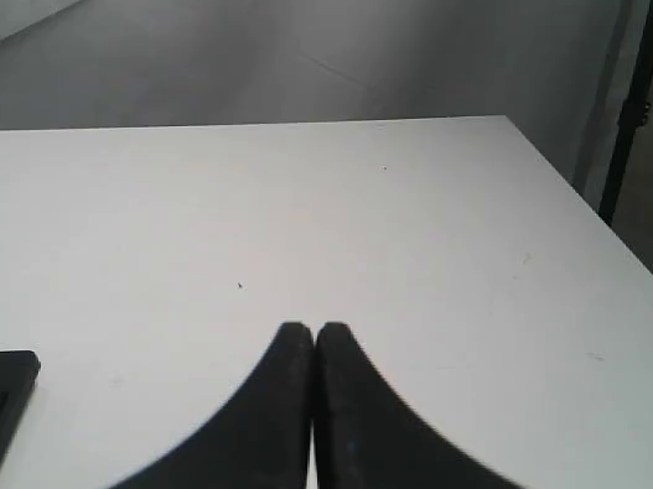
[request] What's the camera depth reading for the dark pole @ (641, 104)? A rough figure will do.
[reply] 0.91 m
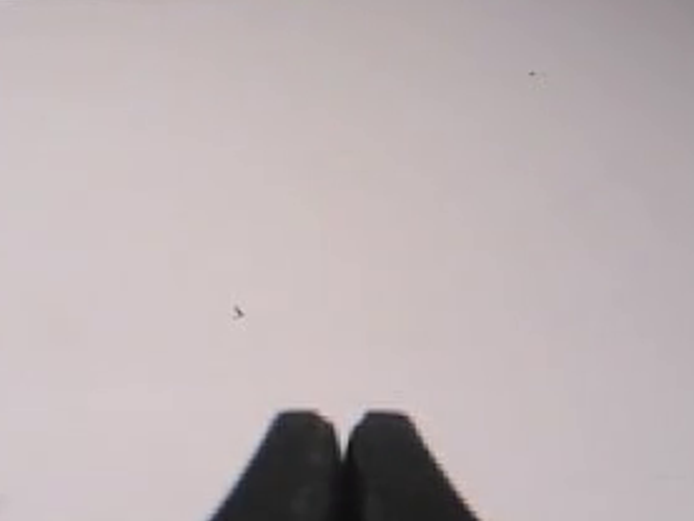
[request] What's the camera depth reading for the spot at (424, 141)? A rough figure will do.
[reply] 0.54 m
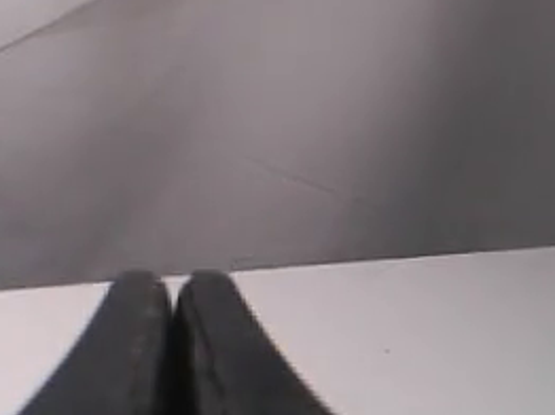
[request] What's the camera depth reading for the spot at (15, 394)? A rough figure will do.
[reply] 0.60 m
